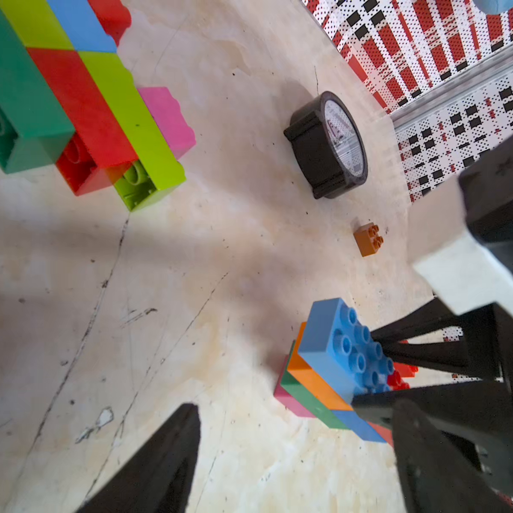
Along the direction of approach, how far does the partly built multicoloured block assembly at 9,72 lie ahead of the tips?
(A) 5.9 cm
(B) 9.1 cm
(A) 5.9 cm
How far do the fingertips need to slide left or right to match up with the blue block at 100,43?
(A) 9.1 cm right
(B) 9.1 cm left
(B) 9.1 cm left
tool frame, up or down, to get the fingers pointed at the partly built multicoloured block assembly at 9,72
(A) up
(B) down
(A) up
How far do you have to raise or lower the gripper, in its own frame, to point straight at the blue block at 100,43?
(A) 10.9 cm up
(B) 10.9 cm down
(A) 10.9 cm up
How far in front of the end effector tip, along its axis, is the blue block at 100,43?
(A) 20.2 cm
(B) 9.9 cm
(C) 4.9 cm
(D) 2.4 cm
(B) 9.9 cm
